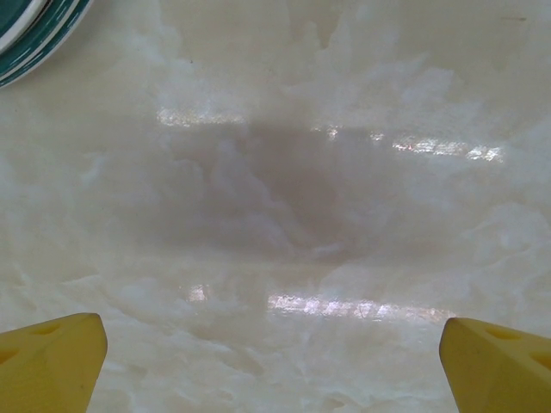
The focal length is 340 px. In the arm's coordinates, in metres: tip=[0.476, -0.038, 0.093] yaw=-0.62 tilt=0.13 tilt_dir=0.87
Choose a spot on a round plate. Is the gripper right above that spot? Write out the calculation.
Round plate: pixel (50, 30)
Going straight down, the gripper lands at: (271, 228)
Gap right in the image ~ -0.072 m
Gap up in the image ~ 0.082 m
Image right, in the arm's axes = (cos(yaw), sin(yaw)) = (cos(-0.62), sin(-0.62)) = (0.814, -0.581)
Image up, in the arm's axes = (-sin(yaw), cos(yaw)) = (0.581, 0.814)
Move = gap right * image right + gap up * image up = -0.072 * (0.814, -0.581) + 0.082 * (0.581, 0.814) = (-0.011, 0.109) m
New position = tip + move = (0.476, -0.038) + (-0.011, 0.109) = (0.465, 0.071) m
Length of the move = sqrt((-0.011)**2 + 0.109**2) = 0.110 m
Lined up (within 0.02 m)? 0.110 >= 0.02, so no
